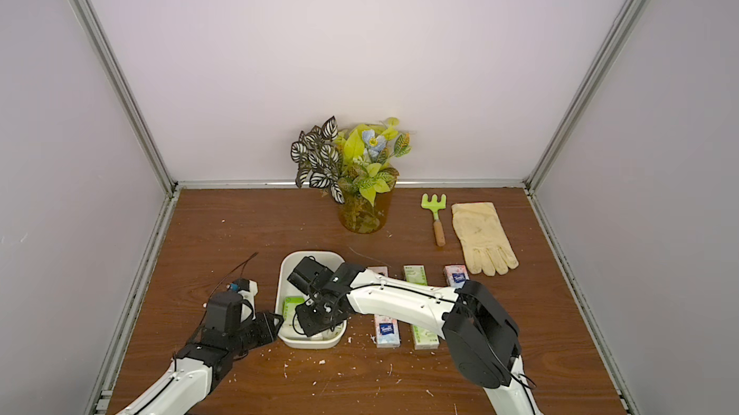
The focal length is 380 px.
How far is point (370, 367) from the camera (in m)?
0.869
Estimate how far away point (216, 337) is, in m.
0.684
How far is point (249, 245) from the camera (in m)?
1.095
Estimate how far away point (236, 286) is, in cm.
80.3
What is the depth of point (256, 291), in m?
0.837
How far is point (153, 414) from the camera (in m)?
0.488
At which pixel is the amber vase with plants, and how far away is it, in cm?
(356, 162), 98.3 cm
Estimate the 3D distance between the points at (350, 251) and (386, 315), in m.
0.469
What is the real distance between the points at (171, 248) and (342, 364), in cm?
58.9
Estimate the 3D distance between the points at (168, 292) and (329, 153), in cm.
55.7
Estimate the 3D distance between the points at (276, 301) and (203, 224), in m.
0.392
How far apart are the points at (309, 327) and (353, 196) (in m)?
0.343
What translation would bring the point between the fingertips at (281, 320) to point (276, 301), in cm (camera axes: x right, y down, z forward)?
-1.5, -4.1, 1.9
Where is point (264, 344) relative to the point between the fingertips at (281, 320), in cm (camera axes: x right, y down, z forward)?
-2.3, 2.1, -9.9
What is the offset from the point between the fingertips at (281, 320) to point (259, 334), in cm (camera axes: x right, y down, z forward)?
-3.1, -0.1, -10.3
